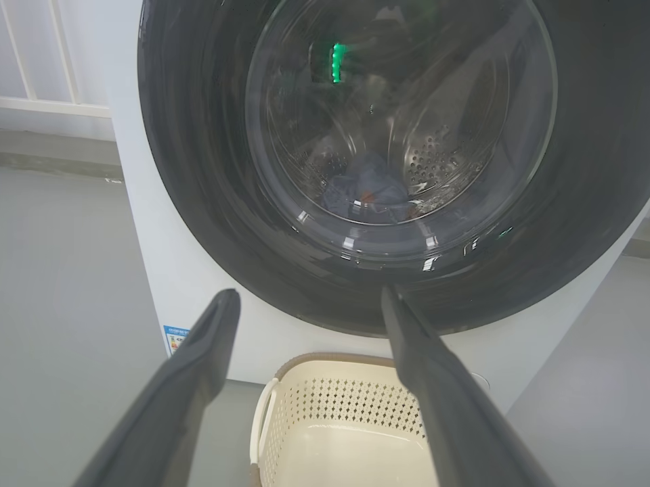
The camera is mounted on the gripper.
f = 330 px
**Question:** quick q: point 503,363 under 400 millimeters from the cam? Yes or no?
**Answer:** no

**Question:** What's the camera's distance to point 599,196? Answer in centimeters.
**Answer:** 31.4 centimeters

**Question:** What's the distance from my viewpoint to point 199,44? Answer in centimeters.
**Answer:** 31.6 centimeters

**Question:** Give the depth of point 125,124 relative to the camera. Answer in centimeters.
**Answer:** 34.6 centimeters

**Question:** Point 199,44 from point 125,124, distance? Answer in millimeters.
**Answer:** 114 millimeters

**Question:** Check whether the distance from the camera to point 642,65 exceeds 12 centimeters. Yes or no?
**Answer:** yes

